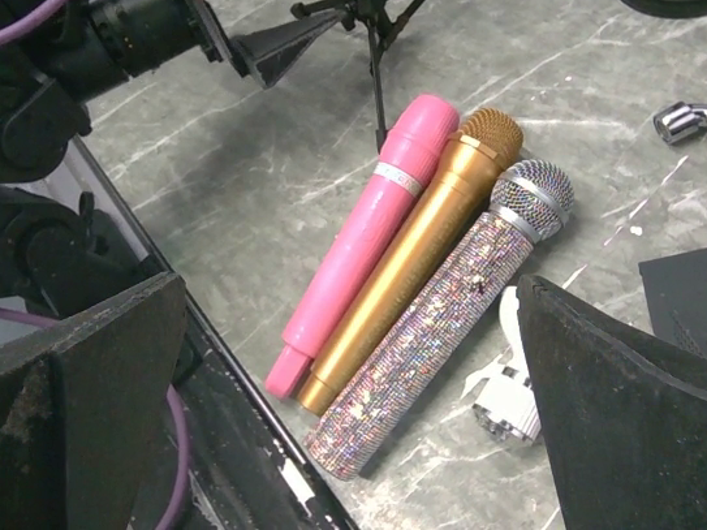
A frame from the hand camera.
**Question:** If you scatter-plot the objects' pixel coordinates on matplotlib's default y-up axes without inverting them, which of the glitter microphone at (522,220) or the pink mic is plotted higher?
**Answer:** The glitter microphone

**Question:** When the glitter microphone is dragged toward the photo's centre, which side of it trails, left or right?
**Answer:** Right

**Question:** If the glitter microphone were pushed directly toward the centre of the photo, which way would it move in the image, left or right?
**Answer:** Left

